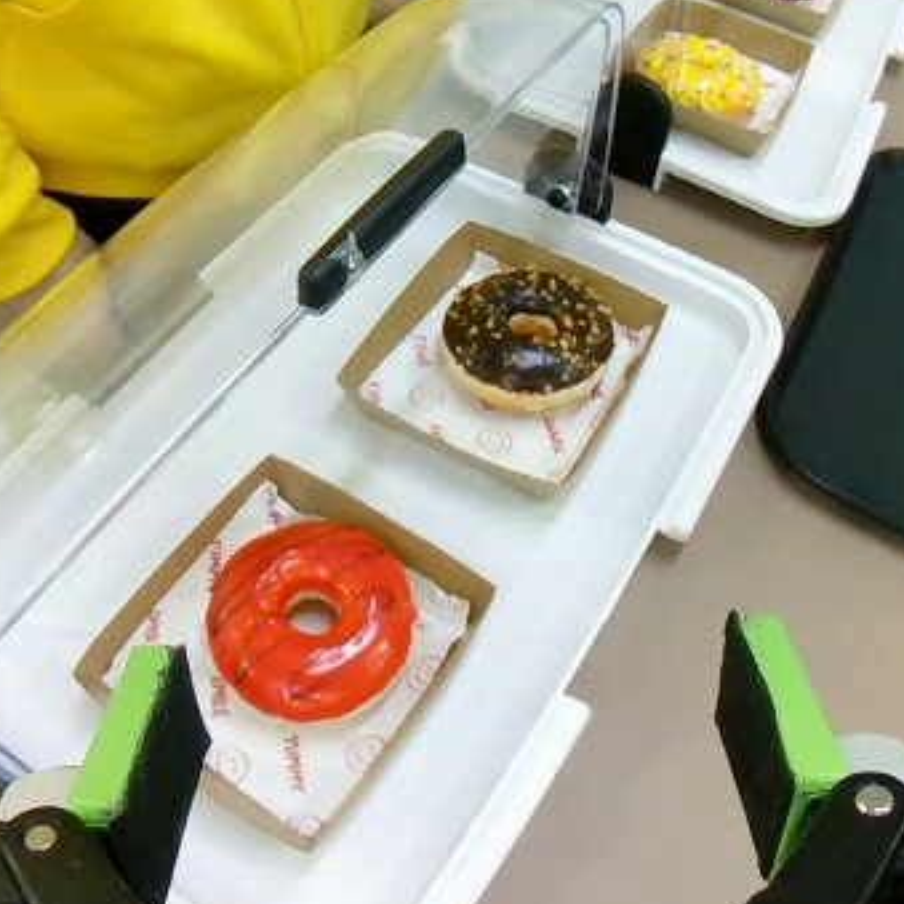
### With the gripper camera view in mind, would the red-iced donut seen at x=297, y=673 be wider than 6 centimeters? Yes or no?
Yes.

### Getting the cardboard holder seen at x=636, y=308 to the red-iced donut means moving it which way on screen, right or left?
Left.

### In the frame, which way do you look from the cardboard holder seen at x=636, y=308 to find the red-iced donut: down or up?
Down.

